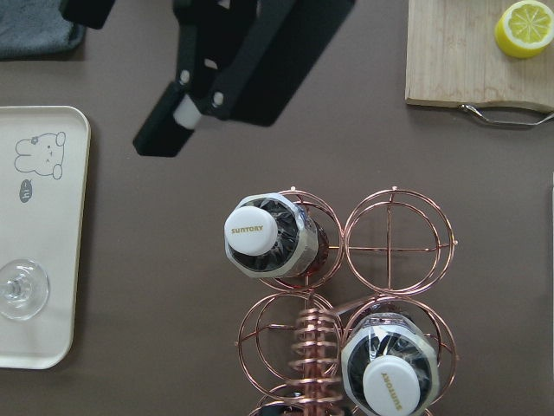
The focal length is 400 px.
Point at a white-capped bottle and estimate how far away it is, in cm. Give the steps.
Pixel: (273, 240)
Edge pixels: (276, 193), (276, 277)
Apparent size = 277 − 193 = 84 px
Actual size ≈ 6.3 cm
Distance = focal length × actual size ÷ apparent size = 400 × 6.3 ÷ 84 = 30.0 cm
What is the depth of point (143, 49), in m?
0.504
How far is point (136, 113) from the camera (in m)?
0.493
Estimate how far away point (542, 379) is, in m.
0.421
